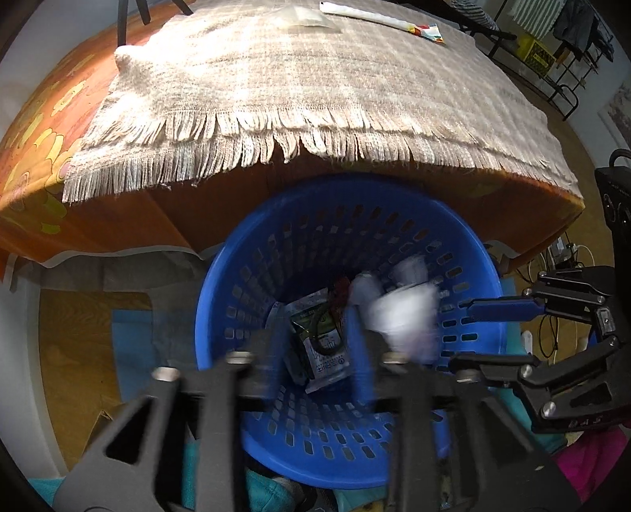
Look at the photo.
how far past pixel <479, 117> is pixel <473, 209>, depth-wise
Around 49 mm

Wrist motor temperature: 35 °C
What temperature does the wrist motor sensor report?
35 °C

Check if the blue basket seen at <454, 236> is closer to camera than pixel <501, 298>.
No

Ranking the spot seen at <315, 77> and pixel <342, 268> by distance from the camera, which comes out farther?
Pixel <342, 268>

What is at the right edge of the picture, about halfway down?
It is part of another black robot arm with a gripper.

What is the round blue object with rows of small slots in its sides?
It is a plastic basket.

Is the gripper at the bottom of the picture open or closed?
It is open.

